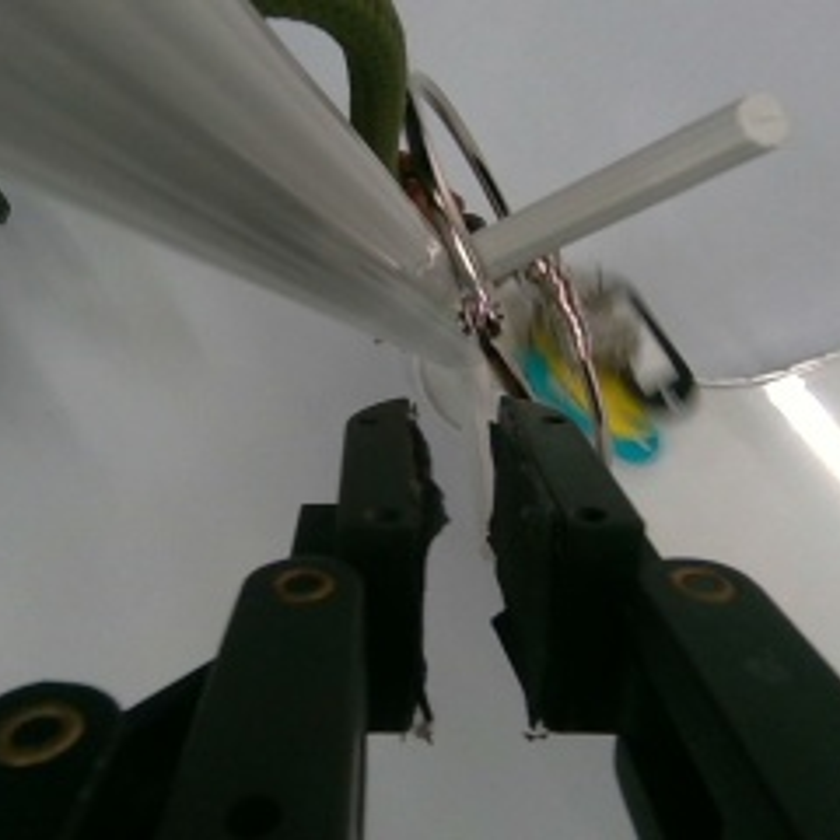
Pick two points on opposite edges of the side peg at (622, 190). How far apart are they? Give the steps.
Real size ≈ 4.4 cm
Endpoints: (481, 261), (782, 111)
Apparent size = √((782 − 481)² + (261 − 111)²) = 336 px
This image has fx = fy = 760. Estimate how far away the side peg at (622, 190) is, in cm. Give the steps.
Depth = focal length × real size ÷ apparent size = 760 × 4.4 ÷ 336 = 10.0 cm
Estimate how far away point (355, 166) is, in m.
0.07
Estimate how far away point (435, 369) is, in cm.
25.3
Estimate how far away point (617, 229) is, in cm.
24.9
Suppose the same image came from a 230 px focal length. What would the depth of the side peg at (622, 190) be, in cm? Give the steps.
Depth = focal length × real size ÷ apparent size = 230 × 4.4 ÷ 336 = 3.0 cm
